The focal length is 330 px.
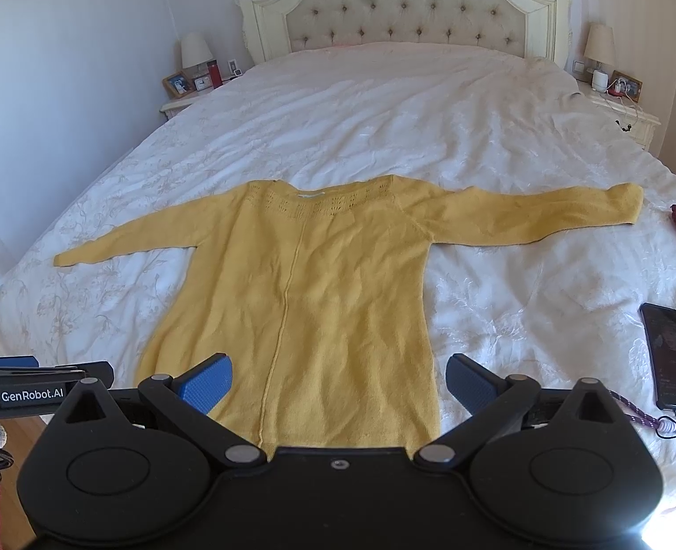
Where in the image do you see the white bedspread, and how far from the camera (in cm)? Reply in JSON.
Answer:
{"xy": [382, 109], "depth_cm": 87.5}

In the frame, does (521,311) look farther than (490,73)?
No

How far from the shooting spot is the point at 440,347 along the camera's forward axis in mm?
360

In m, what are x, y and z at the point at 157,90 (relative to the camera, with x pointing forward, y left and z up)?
(1.639, 1.156, 1.180)

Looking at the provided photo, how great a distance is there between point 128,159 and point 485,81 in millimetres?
1276

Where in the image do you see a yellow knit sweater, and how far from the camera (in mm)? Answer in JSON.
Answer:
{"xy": [306, 295], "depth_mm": 444}

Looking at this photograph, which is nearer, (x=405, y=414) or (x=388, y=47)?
(x=405, y=414)

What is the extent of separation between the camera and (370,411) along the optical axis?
327 mm

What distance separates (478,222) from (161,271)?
1.796 ft

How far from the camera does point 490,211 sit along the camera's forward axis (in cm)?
50.3

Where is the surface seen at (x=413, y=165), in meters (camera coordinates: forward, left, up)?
(0.634, -0.152, 0.222)

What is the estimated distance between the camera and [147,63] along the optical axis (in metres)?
1.484

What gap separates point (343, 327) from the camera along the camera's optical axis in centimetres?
40.6

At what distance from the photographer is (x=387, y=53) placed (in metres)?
1.251

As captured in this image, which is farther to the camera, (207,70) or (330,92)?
(207,70)

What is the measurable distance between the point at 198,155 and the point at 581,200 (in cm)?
89.4

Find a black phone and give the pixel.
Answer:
(665, 358)

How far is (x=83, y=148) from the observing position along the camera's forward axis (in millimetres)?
1252

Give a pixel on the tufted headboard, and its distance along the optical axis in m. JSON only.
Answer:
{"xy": [404, 30], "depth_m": 1.403}

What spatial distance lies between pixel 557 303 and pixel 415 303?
0.195 metres

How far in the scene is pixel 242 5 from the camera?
1.422 meters
